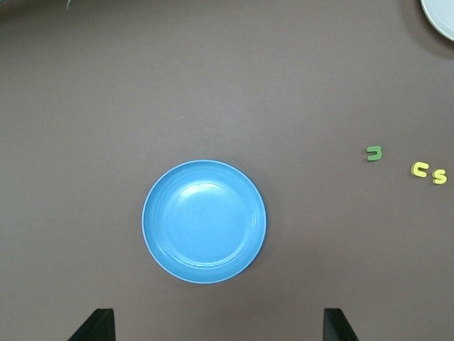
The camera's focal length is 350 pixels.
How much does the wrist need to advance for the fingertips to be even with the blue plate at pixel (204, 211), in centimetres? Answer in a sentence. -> In the pointing direction, the distance still to close between the jaws and the blue plate at pixel (204, 211) is 41.5 centimetres.
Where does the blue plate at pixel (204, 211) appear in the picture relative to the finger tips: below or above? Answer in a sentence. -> The blue plate at pixel (204, 211) appears above the finger tips in the picture.
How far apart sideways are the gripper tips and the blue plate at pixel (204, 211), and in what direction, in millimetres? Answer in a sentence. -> The lateral shift required before the jaws line up with the blue plate at pixel (204, 211) is 53 millimetres to the left.
